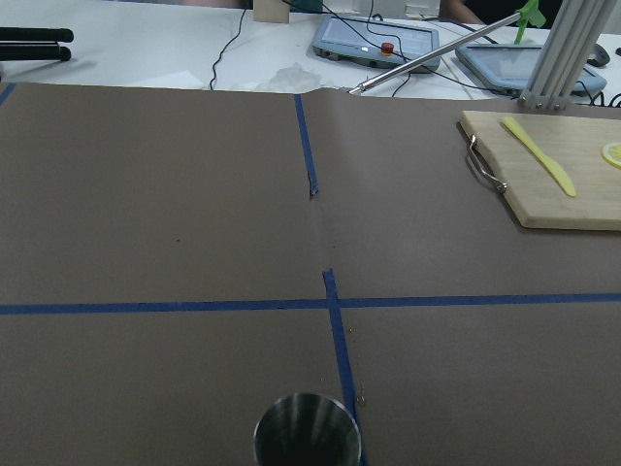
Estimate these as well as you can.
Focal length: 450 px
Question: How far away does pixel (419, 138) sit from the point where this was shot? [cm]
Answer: 62.5 cm

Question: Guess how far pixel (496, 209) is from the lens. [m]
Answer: 0.526 m

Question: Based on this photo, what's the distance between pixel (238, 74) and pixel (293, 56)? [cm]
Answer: 16.3 cm

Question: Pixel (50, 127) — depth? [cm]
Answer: 56.2 cm

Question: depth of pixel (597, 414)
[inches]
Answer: 13.8 in

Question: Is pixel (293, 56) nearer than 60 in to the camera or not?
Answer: yes

